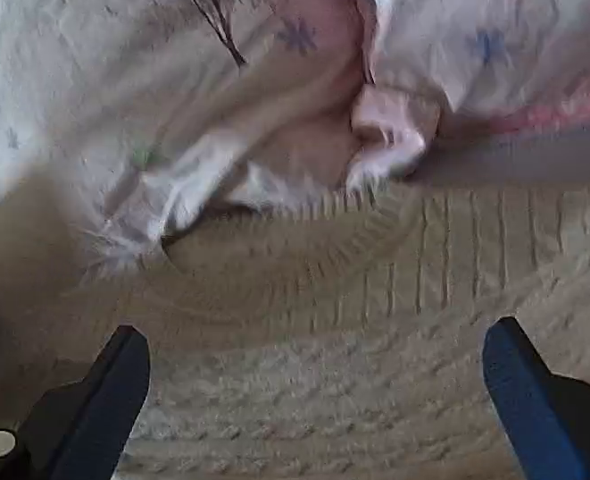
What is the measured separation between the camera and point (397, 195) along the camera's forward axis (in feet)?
1.033

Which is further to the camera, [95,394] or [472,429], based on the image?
[472,429]

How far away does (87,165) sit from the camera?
36.2 cm

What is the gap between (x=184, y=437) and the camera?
316mm

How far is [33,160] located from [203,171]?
0.442 feet

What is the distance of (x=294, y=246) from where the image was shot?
34.6 cm

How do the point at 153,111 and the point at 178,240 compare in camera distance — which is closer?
the point at 153,111

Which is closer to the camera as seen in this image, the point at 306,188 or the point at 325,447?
the point at 325,447

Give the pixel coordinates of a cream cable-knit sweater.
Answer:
(409, 374)

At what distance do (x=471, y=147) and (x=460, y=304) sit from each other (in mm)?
99

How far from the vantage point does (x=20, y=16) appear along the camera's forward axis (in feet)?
1.046

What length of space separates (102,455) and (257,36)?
27.5 centimetres

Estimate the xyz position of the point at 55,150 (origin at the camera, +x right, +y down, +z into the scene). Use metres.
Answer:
(-0.170, -0.060, 0.361)

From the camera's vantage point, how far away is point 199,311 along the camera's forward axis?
1.192 feet

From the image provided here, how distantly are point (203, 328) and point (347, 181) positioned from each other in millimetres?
133

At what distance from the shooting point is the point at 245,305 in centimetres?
34.5

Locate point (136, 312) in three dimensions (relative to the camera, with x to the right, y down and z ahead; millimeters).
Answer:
(-118, 55, 398)

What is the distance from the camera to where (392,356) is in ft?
0.893
